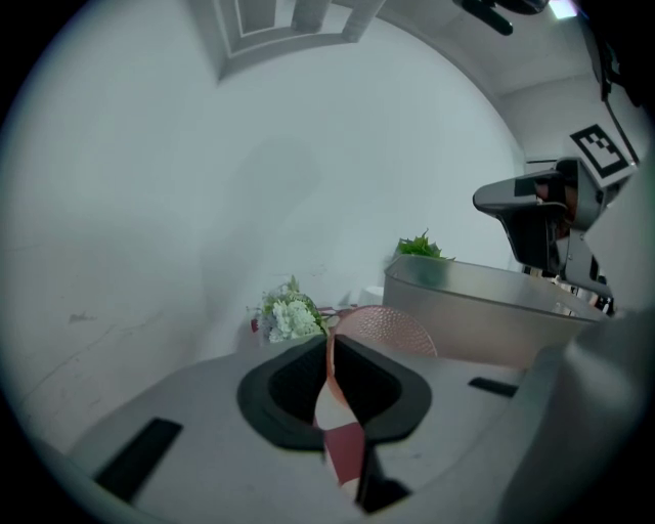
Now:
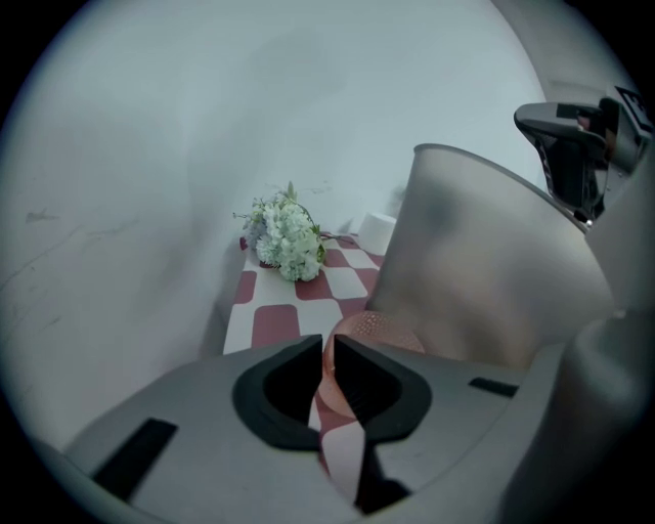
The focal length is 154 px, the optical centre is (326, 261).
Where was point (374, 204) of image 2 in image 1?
[367, 277]
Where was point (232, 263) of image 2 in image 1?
[245, 343]
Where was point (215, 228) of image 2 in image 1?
[228, 314]
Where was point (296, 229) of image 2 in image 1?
[302, 326]
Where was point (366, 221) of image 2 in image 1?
[363, 295]
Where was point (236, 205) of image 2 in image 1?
[246, 293]
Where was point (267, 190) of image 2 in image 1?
[272, 280]
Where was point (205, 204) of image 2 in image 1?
[218, 293]
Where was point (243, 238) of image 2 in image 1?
[254, 322]
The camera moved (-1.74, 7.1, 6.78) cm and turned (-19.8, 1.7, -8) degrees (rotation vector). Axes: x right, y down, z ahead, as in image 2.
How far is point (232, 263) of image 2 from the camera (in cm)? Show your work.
In image 1: (245, 343)
Lens distortion: too large to triangulate
Depth ≈ 50.0 cm
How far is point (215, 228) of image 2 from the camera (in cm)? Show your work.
In image 1: (228, 314)
Lens distortion: too large to triangulate
Depth ≈ 42.2 cm
